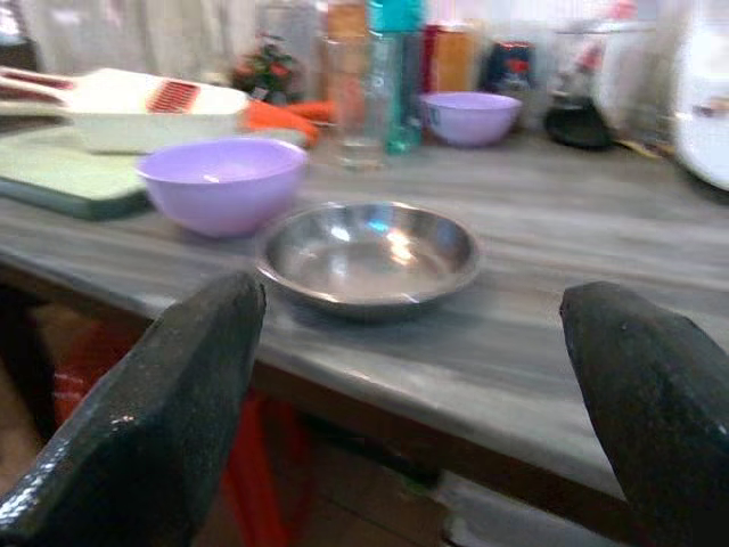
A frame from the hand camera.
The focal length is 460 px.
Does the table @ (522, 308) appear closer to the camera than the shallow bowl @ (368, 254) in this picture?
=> Yes
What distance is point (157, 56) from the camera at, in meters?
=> 1.075 meters
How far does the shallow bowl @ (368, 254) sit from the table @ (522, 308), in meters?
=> 0.123 meters
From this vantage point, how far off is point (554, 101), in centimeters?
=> 73.5 centimeters
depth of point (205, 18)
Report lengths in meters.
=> 1.008 meters
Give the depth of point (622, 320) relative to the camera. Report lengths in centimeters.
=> 7.9 centimeters
